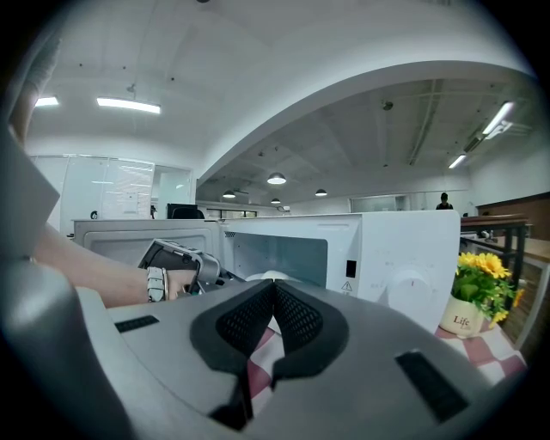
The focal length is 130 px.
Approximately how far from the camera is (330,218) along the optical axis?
163 millimetres

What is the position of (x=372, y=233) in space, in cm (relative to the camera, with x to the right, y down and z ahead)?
(9.7, 1.4, 11.2)

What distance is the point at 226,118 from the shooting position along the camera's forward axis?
7.017ft

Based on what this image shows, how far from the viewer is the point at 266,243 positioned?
50.4 centimetres

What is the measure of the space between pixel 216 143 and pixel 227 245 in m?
2.800

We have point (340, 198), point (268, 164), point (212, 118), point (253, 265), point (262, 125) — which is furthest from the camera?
point (340, 198)

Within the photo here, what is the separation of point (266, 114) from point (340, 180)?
5104 mm

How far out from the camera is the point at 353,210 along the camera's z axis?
19.096ft

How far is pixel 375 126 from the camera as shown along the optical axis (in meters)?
2.279

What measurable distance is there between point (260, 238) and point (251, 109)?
80.84 inches

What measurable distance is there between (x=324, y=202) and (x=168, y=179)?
6.461m

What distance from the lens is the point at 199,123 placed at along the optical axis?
2.675 m

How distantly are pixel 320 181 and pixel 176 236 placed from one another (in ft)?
21.276

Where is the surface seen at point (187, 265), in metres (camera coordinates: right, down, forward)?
(-0.125, 0.065, 0.157)

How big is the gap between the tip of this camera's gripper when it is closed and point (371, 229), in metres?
0.112

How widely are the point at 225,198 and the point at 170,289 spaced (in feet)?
20.865

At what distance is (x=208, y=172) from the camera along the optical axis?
2691 millimetres

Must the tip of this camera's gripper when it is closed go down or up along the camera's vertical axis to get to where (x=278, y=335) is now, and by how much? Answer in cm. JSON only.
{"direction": "down", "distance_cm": 20.4}

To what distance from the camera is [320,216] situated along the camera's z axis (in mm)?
172

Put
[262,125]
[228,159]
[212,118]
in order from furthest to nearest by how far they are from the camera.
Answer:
[212,118]
[228,159]
[262,125]

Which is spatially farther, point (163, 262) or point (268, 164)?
point (268, 164)

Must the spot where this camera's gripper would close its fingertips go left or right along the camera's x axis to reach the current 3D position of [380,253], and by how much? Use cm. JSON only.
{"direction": "right", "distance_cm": 11.0}

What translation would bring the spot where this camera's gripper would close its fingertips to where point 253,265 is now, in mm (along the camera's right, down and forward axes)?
(-75, 113, 338)

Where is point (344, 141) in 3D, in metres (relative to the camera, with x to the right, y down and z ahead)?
(1.960, -2.232, 3.142)

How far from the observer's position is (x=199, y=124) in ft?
8.848

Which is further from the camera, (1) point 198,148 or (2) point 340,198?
(2) point 340,198
